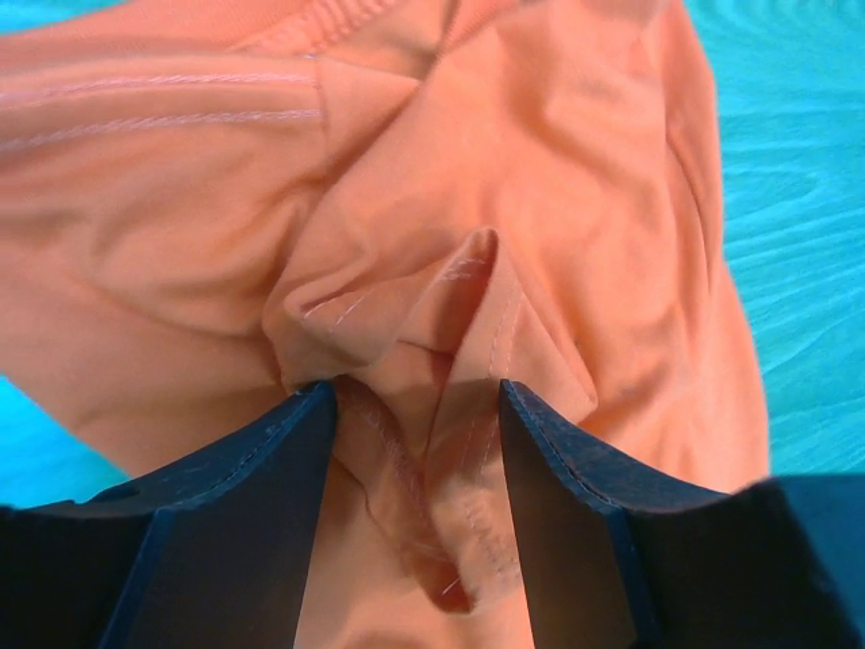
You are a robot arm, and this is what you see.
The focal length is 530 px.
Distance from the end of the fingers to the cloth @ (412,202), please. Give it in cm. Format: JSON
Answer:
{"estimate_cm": 5.2}
